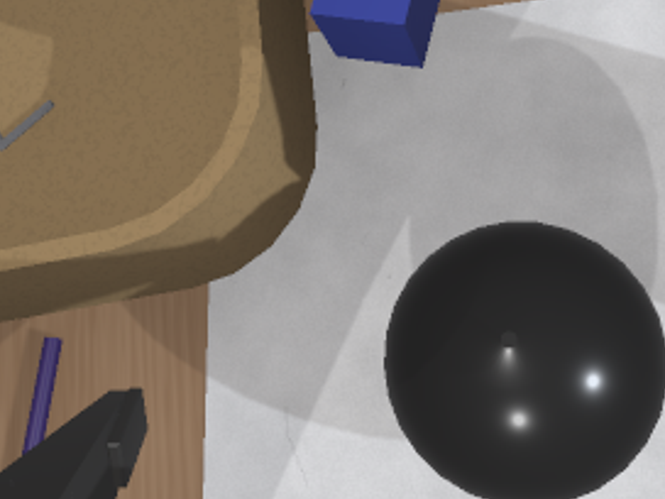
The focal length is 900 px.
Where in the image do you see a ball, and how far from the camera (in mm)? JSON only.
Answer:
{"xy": [526, 363], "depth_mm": 184}

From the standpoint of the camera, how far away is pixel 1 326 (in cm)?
30.0

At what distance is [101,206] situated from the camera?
296mm

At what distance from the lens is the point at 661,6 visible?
0.860 feet

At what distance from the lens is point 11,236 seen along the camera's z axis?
30.3cm

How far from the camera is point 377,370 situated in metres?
0.261

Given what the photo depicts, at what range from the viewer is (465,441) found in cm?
19.2
